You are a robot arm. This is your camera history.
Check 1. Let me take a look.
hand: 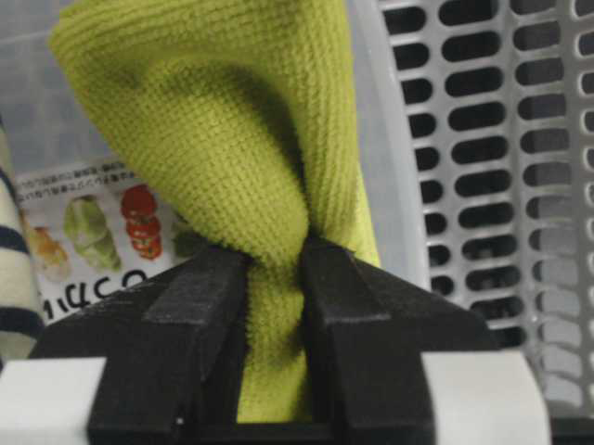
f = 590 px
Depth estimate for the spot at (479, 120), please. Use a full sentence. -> Relative to the camera, the spot at (479, 120) sits at a depth of 25.1 centimeters.
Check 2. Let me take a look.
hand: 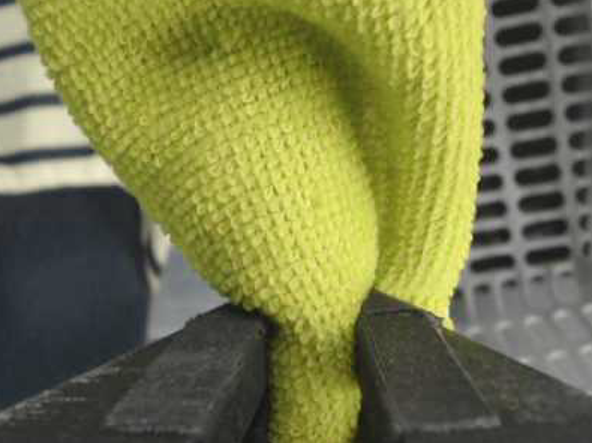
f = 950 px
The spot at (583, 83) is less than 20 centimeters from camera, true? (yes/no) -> No.
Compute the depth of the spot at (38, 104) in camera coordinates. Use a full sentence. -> From where the picture was taken, the spot at (38, 104) is about 35.9 centimeters away.
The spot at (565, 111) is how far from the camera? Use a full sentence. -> The range from the camera to the spot at (565, 111) is 50.3 centimeters.
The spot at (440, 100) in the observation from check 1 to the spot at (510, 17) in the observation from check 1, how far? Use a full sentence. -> The 3D distance between the spot at (440, 100) in the observation from check 1 and the spot at (510, 17) in the observation from check 1 comes to 4.3 centimeters.
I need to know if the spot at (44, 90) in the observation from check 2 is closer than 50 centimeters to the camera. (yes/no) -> Yes.
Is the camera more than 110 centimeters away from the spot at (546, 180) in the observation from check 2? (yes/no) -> No.
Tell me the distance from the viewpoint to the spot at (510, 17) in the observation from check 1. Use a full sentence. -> Measured from the camera, the spot at (510, 17) in the observation from check 1 is 23.1 centimeters away.
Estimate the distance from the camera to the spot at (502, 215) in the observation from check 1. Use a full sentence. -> The distance from the camera to the spot at (502, 215) in the observation from check 1 is 25.3 centimeters.
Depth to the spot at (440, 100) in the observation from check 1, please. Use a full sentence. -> Along the camera's viewing axis, the spot at (440, 100) in the observation from check 1 is 23.2 centimeters out.
